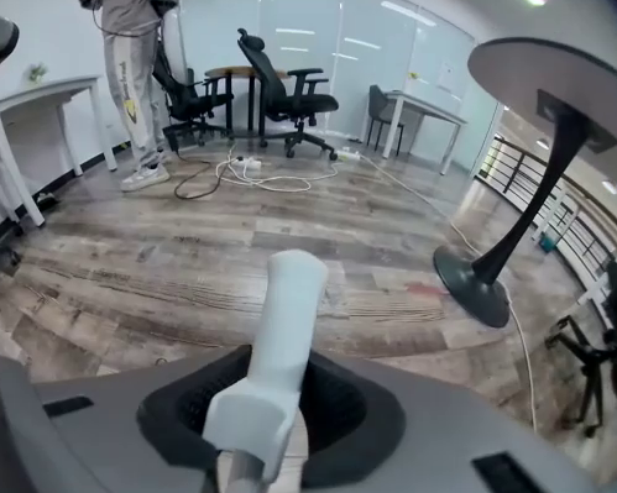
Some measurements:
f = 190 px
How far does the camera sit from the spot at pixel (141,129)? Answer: 24.0 inches
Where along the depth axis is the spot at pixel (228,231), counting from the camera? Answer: 23.5 inches
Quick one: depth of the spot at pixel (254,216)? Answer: 27.1 inches
